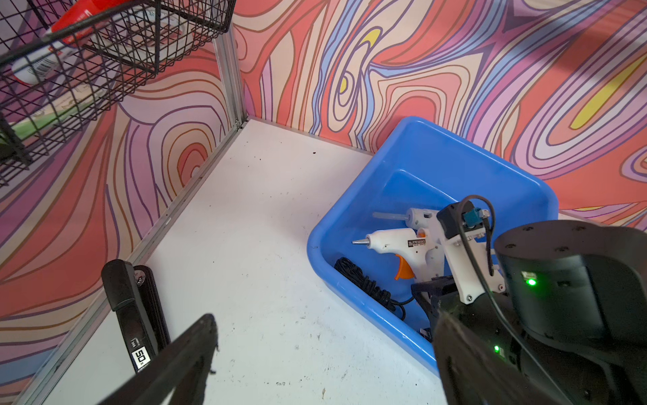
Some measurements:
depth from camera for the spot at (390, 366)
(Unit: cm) 33.6
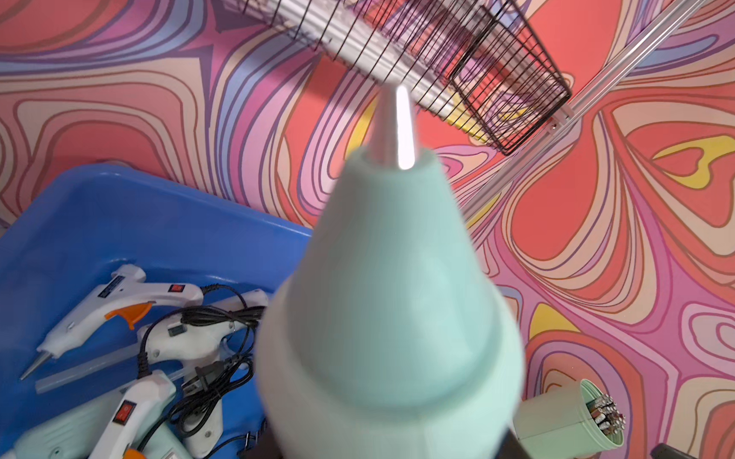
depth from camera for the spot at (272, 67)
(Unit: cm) 35.7
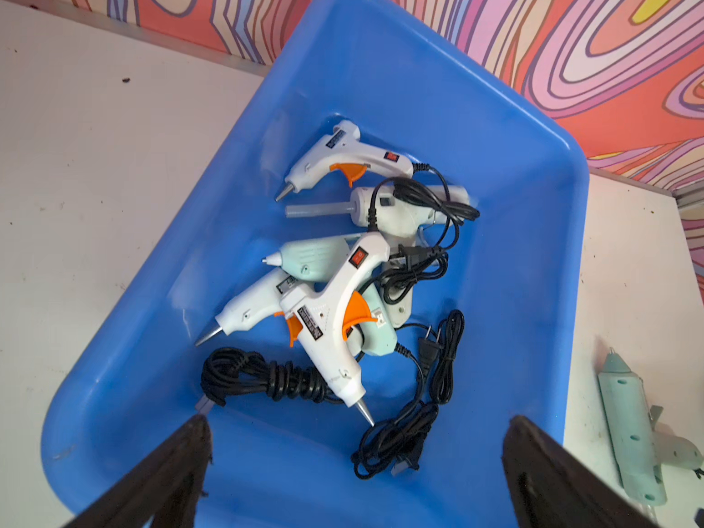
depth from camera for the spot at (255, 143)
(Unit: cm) 21.1
